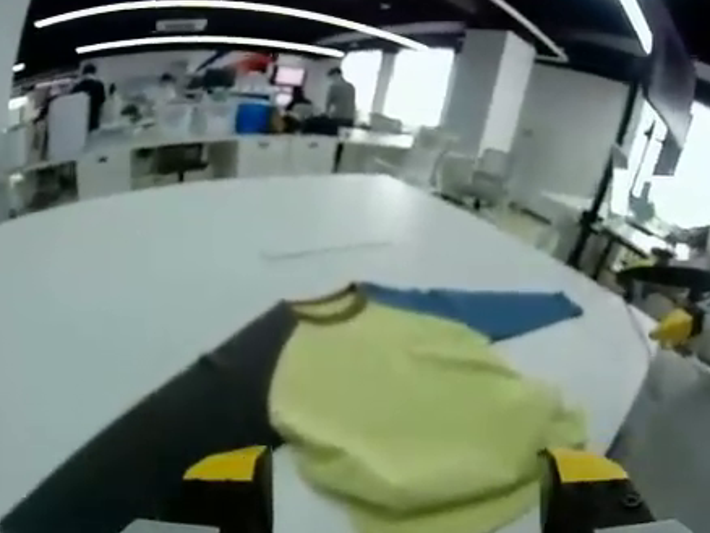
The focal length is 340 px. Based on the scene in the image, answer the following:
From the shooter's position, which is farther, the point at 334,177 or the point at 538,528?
the point at 334,177

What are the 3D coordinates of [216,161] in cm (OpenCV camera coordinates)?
(-121.6, -92.7, 272.9)

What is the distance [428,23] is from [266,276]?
5.481 m

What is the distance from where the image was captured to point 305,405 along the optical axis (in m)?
0.315

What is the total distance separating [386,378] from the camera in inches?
14.54

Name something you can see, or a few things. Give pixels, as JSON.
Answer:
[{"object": "white table", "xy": [65, 300]}]

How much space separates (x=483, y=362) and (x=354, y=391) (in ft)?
0.567

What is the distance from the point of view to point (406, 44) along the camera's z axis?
208.92 inches

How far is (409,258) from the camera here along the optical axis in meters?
0.688

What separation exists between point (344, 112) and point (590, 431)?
194.52 inches

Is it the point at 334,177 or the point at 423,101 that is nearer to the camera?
the point at 334,177

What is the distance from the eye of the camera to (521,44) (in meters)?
3.512

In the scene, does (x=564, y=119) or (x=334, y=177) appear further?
(x=564, y=119)

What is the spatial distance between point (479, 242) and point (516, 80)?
4212 mm

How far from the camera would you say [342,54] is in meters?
6.524

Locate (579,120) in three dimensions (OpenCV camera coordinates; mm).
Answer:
(3027, -2182, 3776)

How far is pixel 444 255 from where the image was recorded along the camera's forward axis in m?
0.732

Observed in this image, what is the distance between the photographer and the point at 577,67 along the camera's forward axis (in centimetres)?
356.8
